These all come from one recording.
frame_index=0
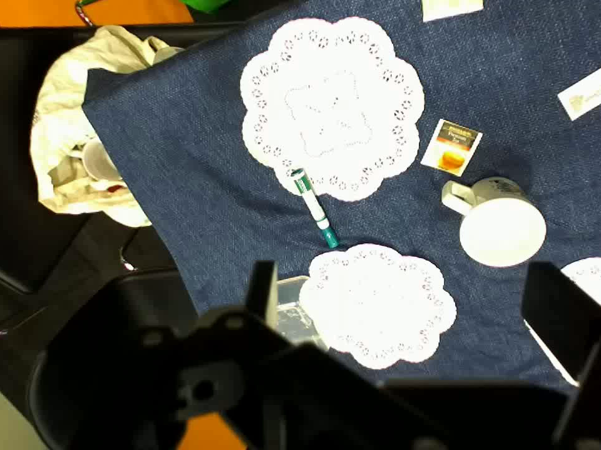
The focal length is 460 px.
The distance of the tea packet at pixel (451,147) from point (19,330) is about 223.2 centimeters.
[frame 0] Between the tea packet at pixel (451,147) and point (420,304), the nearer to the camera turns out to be the tea packet at pixel (451,147).
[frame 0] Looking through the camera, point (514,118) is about 56.3 centimeters away.
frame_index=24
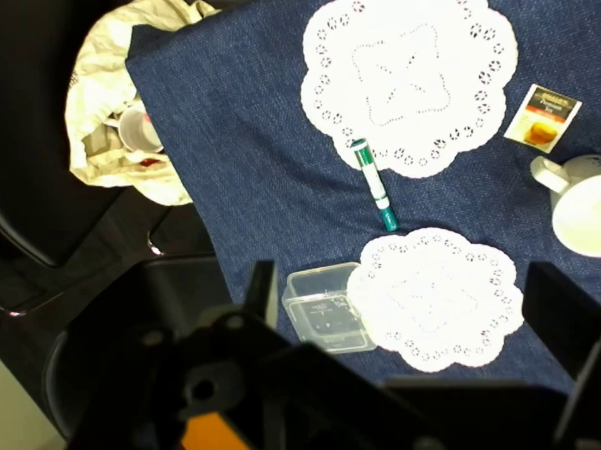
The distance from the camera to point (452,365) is 71.9 centimeters.
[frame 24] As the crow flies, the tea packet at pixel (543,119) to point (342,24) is 25.3 centimeters.
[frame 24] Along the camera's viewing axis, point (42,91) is 72.9 centimeters out.
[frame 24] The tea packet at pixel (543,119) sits 51.4 centimeters from the camera.
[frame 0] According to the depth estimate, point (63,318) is 205.2 centimeters from the camera.
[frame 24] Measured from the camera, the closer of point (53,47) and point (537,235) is point (537,235).
